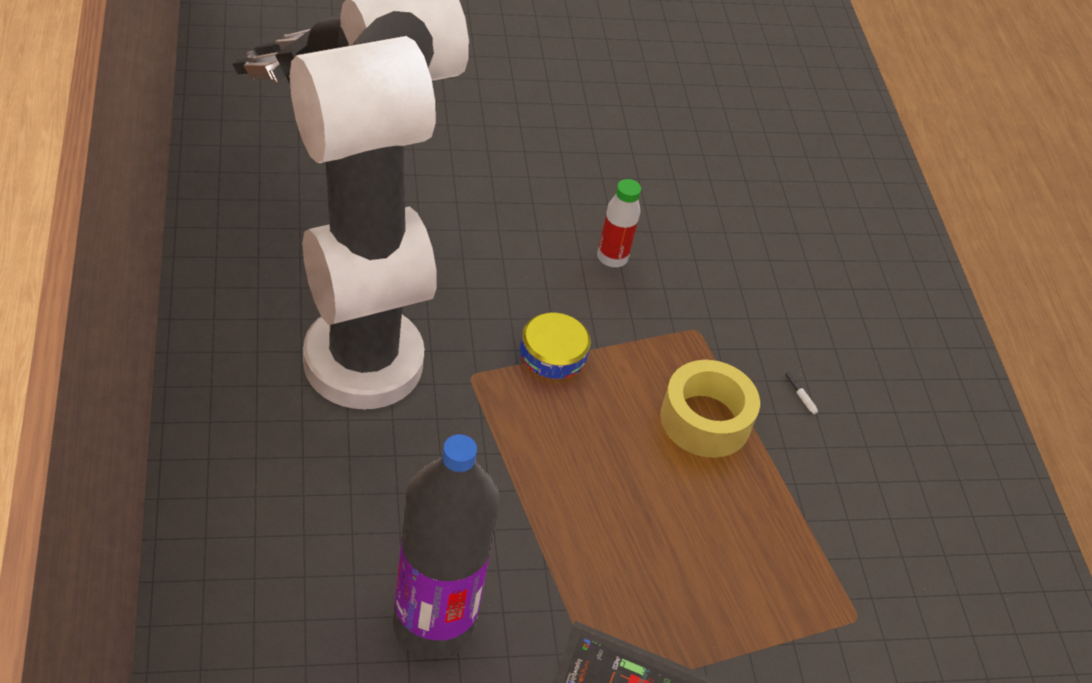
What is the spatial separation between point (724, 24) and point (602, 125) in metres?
0.346

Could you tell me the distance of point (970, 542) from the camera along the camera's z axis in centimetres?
168.1

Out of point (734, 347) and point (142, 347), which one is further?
point (734, 347)

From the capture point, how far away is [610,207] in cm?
183.8

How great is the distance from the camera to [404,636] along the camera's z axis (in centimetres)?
147.9

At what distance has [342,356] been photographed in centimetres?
167.0

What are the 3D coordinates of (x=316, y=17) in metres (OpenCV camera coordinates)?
(-0.346, -0.489, 2.158)

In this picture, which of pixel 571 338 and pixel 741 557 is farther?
pixel 571 338

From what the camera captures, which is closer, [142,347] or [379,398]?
[142,347]

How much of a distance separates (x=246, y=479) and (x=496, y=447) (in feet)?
0.946

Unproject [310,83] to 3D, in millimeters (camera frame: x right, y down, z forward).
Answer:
(-234, -256, 1417)

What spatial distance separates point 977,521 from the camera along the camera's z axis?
1.703m

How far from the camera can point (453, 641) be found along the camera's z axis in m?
1.471

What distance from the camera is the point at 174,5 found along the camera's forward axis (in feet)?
6.654

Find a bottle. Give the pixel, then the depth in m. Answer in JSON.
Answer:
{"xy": [444, 551], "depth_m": 1.335}

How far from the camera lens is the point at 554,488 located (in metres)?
1.651

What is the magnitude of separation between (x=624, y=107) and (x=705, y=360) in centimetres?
52.8

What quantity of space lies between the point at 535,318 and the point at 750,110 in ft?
1.939
